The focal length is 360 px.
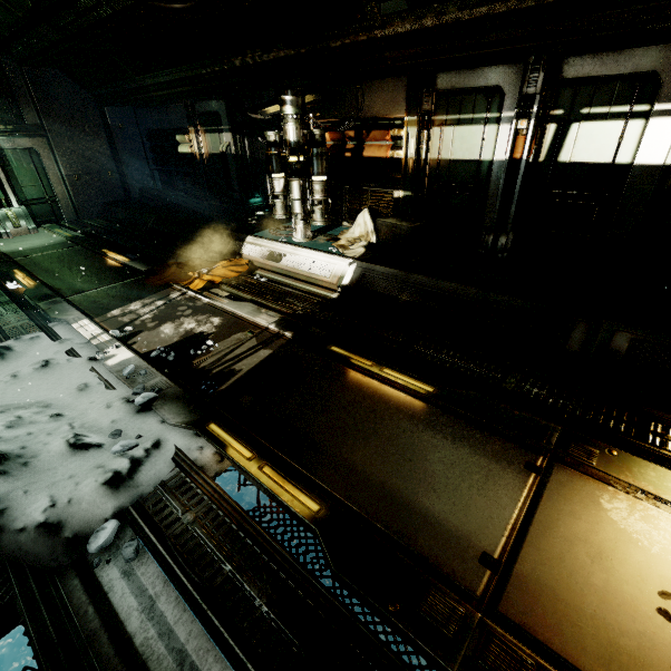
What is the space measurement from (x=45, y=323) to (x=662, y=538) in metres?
7.20

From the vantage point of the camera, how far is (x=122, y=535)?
2.44 meters

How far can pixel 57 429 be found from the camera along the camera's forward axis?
121 inches

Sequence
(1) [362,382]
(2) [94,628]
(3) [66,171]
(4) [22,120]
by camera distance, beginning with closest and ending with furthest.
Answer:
(2) [94,628], (1) [362,382], (4) [22,120], (3) [66,171]

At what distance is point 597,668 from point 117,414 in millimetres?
3885

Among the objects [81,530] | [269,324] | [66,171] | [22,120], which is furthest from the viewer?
[66,171]

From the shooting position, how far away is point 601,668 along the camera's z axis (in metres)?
1.76

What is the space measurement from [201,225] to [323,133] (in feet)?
13.7

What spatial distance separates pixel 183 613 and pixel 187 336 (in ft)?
11.3

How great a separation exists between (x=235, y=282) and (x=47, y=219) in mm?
9003

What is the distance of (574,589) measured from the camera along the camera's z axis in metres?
2.07

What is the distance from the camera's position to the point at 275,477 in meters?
2.76

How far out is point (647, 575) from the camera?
6.96 ft

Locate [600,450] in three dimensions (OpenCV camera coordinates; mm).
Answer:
(2162, 946, 2896)

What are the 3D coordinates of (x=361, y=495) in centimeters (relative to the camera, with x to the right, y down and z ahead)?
(20, 120, 265)

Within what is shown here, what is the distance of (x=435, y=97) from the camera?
5.95m

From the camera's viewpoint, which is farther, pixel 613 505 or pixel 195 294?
pixel 195 294

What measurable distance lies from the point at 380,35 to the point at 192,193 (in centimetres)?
864

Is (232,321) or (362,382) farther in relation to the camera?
(232,321)

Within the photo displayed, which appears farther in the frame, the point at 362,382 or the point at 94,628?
the point at 362,382

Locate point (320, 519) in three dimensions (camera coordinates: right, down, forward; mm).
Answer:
(-105, 1282, 2447)

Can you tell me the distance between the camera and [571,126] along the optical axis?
4.97 meters

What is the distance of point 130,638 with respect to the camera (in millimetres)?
1929
